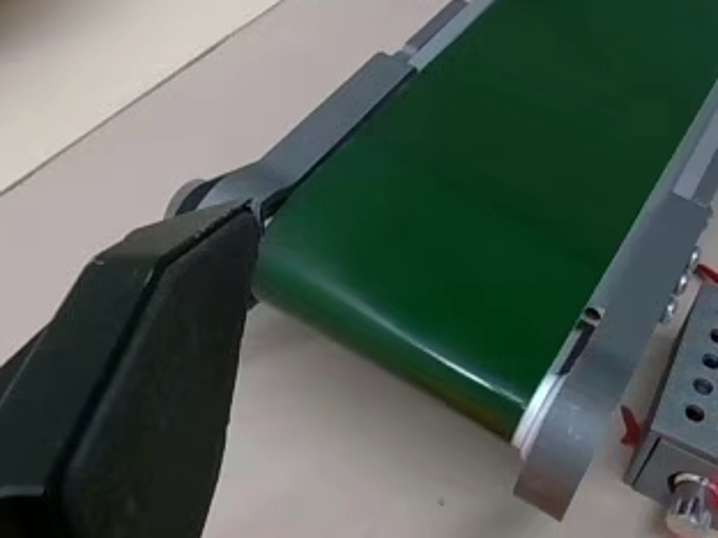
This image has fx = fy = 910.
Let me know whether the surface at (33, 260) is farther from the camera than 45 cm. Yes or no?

no

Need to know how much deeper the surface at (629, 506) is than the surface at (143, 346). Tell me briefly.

About 17.0 cm.

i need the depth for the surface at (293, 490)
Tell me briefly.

Approximately 24.1 cm.

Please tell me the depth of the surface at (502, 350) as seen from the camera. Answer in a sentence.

It's 20.4 cm away.

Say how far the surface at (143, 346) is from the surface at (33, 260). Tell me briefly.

~22.6 cm

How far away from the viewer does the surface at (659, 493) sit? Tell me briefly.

24.0 cm, roughly.

